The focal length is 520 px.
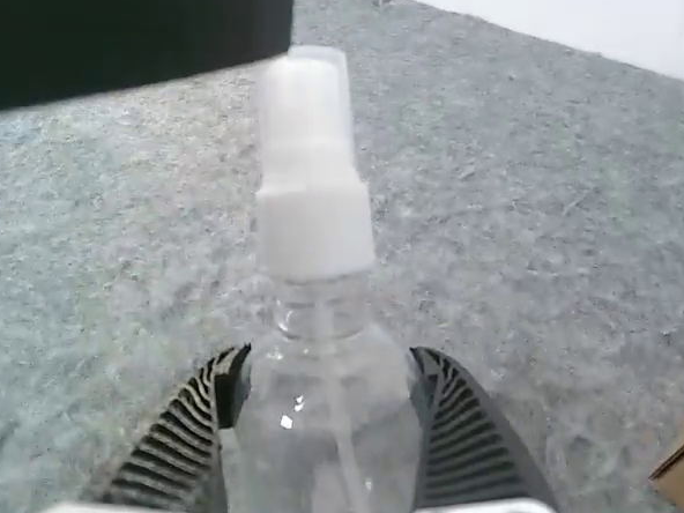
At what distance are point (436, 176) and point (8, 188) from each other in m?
0.241

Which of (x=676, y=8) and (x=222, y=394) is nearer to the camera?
(x=222, y=394)

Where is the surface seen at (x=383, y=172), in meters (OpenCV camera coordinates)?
(0.023, -0.046, 0.287)

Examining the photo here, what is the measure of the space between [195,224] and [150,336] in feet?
0.213

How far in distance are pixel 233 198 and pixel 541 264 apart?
0.160m

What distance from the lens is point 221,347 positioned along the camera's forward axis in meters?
0.227

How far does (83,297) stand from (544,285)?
0.215 metres

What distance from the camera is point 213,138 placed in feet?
1.028

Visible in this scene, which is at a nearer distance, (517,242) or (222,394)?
(222,394)

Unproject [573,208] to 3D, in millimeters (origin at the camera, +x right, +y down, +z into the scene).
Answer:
(117, -24, 261)

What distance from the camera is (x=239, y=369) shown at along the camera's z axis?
0.397ft

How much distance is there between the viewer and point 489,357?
21.6 cm

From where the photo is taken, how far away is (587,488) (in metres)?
0.183

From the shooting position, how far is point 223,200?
0.281 metres

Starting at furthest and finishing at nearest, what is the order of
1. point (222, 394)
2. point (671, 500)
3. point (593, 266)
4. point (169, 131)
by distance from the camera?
point (169, 131) → point (593, 266) → point (671, 500) → point (222, 394)

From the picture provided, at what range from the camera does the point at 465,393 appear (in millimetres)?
105

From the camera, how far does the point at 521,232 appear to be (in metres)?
0.254
